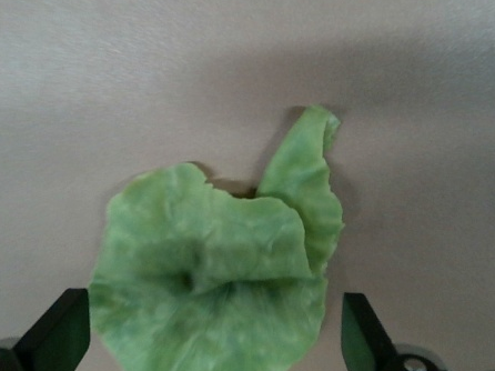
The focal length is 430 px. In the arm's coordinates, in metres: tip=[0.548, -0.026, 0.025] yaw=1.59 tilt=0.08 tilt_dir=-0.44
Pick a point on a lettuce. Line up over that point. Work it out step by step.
Lettuce: at (219, 291)
Spot straight below the gripper: (221, 285)
Gap right in the image ≈ -0.001 m
Gap up in the image ≈ -0.005 m
Image right, in the arm's axes = (cos(yaw), sin(yaw)) = (cos(1.59), sin(1.59)) = (-0.019, 1.000)
Image up, in the arm's axes = (-sin(yaw), cos(yaw)) = (-1.000, -0.019)
Move = gap right × image right + gap up × image up = -0.001 × (-0.019, 1.000) + (-0.005) × (-1.000, -0.019) = (0.005, -0.001) m
Goal = tip + move = (0.548, -0.026) + (0.005, -0.001) = (0.553, -0.027) m
Length of the move = √(0.005² + (-0.001)²) = 0.005 m
Lined up already (within 0.02 m)? 0.005 < 0.02, so yes
